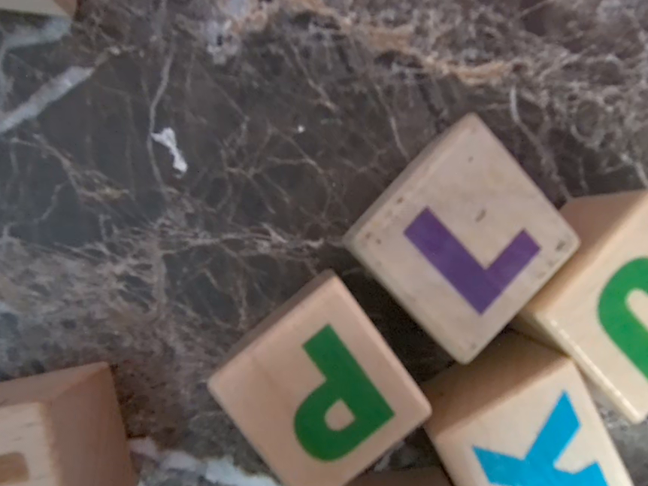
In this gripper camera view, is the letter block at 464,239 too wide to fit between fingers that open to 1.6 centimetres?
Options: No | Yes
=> Yes
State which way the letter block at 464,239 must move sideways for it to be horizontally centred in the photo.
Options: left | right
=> left
